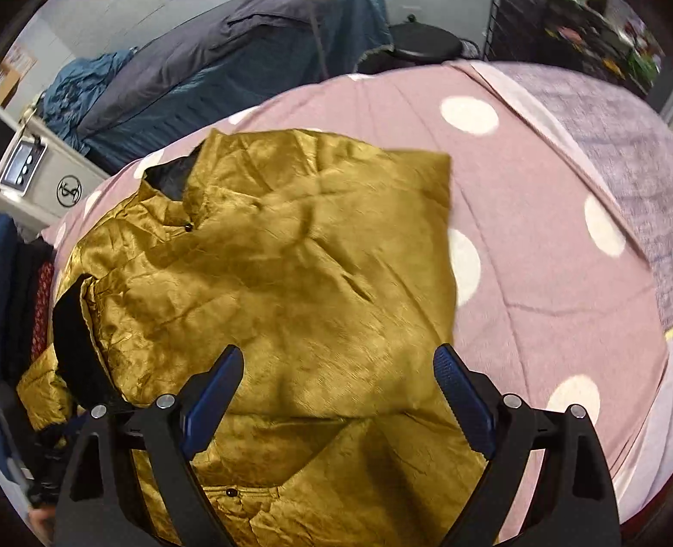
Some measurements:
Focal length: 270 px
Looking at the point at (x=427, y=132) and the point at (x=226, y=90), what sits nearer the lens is the point at (x=427, y=132).
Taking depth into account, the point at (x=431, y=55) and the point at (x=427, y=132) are 69.9 centimetres apart.
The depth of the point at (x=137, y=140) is 93.4 centimetres.
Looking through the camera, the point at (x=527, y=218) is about 17.3 centimetres away.
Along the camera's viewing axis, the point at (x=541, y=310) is 15.2 centimetres out.
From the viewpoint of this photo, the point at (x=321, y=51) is 52.2 centimetres away.
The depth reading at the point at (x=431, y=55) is 58.8 centimetres.
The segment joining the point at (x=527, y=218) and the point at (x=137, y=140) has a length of 152.7 centimetres.
